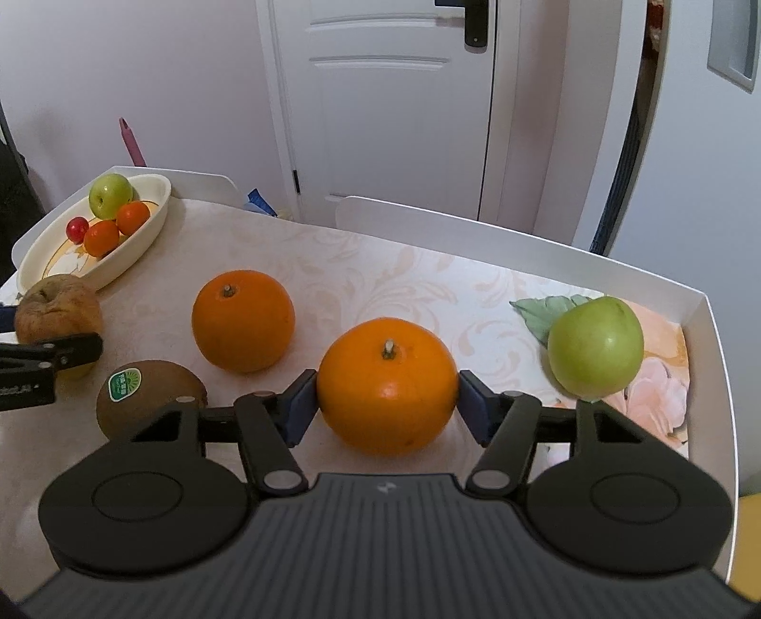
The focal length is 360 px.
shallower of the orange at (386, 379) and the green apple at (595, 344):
The orange
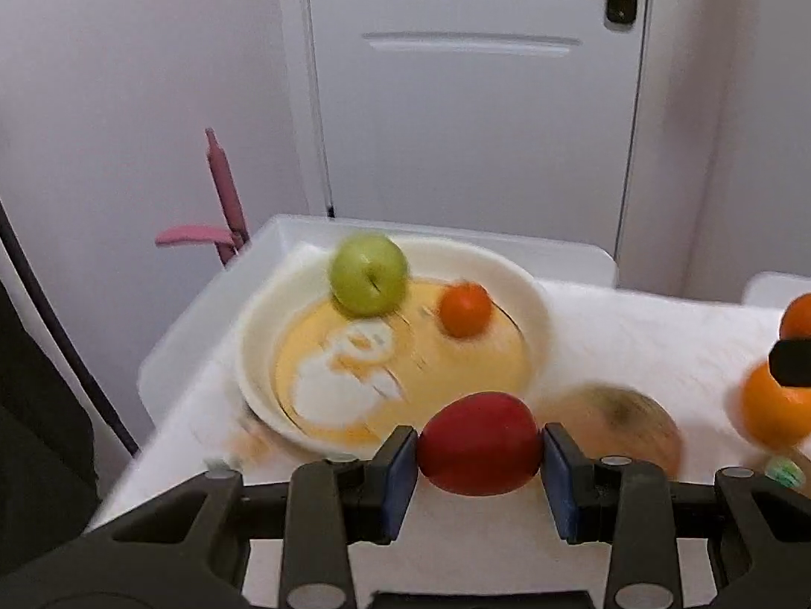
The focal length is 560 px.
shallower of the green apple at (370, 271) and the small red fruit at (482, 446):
The small red fruit
